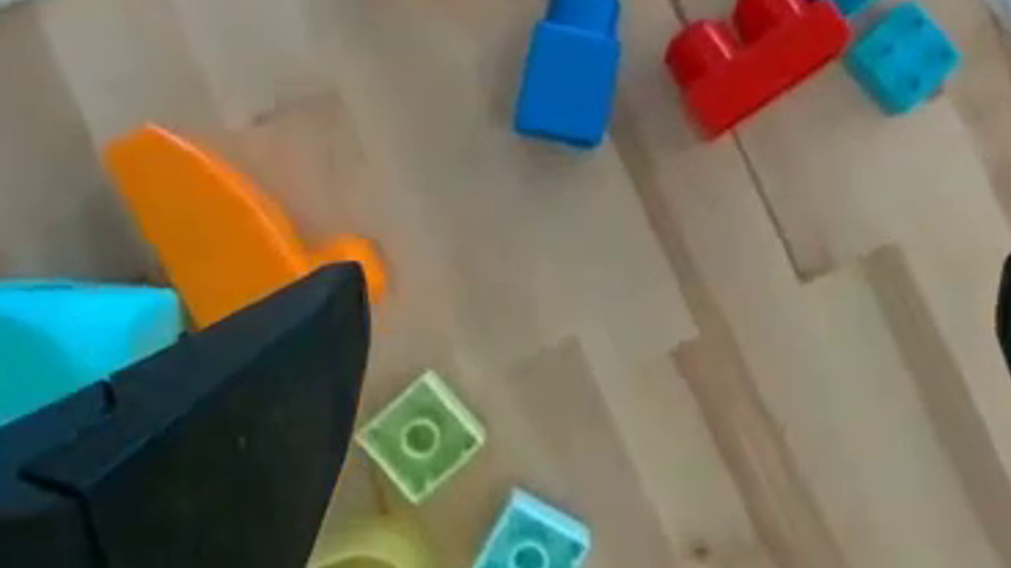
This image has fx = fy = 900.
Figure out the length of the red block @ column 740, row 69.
~6.2 centimeters.

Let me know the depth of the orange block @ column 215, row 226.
~30.3 centimeters.

